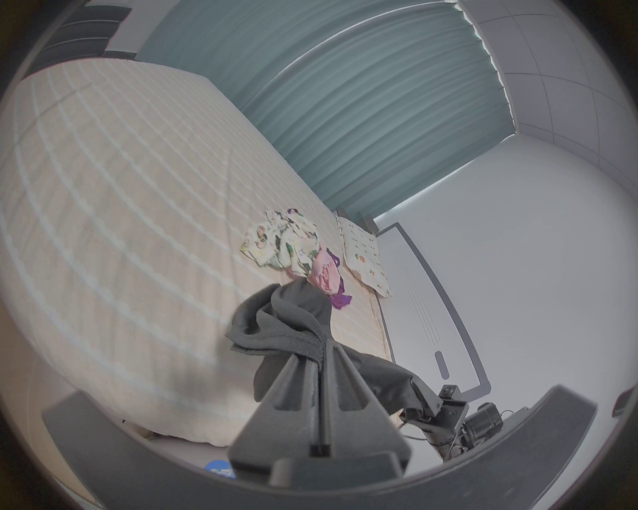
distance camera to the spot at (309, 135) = 53.4 inches
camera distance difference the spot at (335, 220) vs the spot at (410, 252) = 7.5 inches
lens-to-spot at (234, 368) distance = 9.8 inches
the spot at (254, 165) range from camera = 27.8 inches
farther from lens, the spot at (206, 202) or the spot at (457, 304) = the spot at (457, 304)
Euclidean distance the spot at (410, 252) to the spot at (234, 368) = 53.1 inches
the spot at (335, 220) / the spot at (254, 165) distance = 34.2 inches
